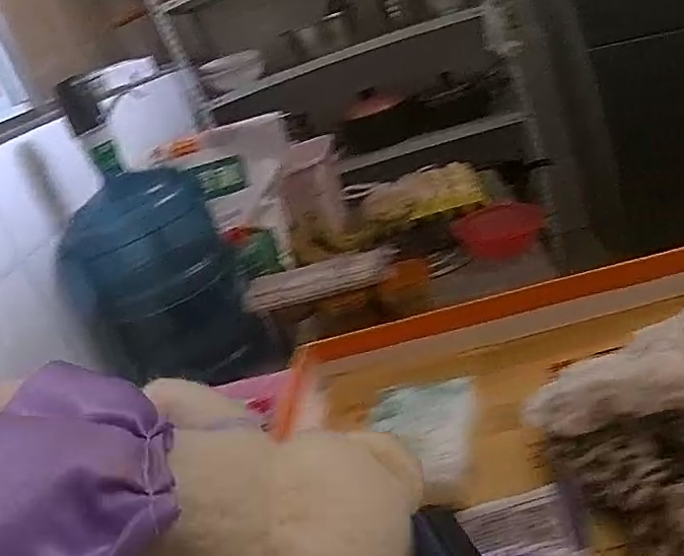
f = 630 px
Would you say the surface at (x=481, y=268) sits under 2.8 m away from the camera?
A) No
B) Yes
B)
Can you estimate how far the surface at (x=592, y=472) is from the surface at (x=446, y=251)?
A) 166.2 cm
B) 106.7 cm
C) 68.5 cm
B)
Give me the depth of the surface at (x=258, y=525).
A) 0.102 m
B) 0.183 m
A)
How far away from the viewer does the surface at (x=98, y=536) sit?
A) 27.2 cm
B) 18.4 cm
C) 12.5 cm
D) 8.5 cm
D)
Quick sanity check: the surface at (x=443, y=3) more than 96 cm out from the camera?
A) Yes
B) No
A)
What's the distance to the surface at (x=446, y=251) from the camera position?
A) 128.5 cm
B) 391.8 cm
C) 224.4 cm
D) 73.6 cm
A)
